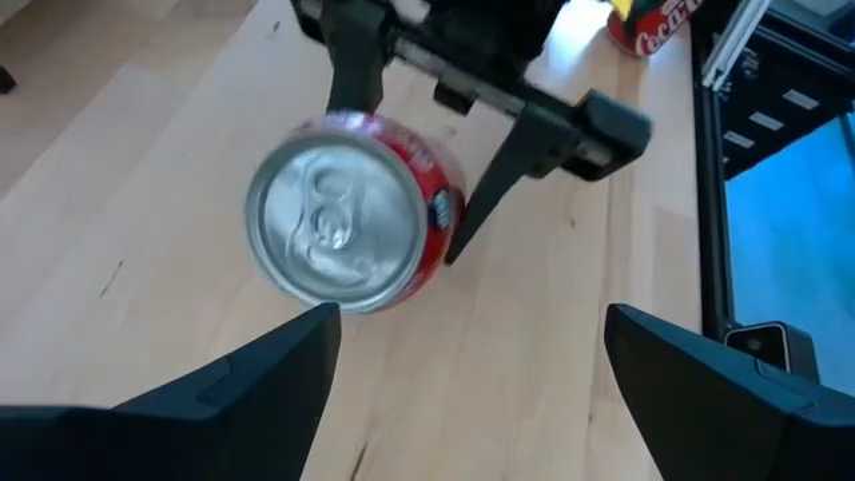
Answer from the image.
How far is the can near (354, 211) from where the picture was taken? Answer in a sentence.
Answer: Measured from the camera, the can near (354, 211) is 15.4 cm away.
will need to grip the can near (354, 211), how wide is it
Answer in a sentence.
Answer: The can near (354, 211) measures 7.4 cm across.
